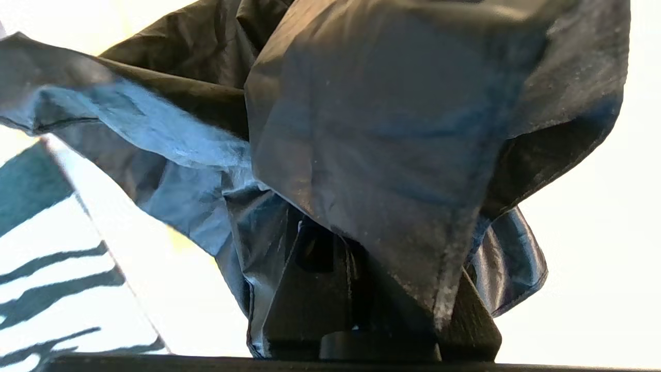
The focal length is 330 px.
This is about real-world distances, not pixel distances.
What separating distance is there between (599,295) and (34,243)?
2.443 feet

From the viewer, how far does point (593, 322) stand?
0.271 m

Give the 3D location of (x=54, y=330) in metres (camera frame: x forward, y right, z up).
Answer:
(0.598, -0.507, -0.261)

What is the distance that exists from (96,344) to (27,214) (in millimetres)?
289

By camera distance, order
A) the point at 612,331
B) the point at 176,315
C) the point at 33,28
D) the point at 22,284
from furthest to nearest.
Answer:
the point at 176,315
the point at 22,284
the point at 33,28
the point at 612,331

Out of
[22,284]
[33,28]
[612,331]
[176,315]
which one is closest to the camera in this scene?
[612,331]

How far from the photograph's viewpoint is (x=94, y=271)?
0.589m

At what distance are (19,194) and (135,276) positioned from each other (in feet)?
0.736

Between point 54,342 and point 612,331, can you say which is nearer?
point 612,331

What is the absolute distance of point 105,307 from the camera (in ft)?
2.050

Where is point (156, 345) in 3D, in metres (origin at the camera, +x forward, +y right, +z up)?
(0.700, -0.376, -0.336)

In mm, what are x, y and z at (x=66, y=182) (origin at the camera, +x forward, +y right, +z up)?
(521, -422, 8)

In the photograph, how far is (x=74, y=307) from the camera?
1.968ft

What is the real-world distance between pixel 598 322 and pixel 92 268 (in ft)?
2.367

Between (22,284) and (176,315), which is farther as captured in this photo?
(176,315)

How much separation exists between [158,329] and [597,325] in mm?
745

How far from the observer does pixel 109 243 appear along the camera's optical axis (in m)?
0.580

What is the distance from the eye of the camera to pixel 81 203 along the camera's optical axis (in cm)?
53.9

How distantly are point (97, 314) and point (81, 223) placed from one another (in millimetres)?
195

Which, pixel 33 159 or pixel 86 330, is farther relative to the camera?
pixel 86 330

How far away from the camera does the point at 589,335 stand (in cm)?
27.9

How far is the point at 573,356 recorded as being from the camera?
29.3 cm

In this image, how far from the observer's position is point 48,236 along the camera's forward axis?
536mm
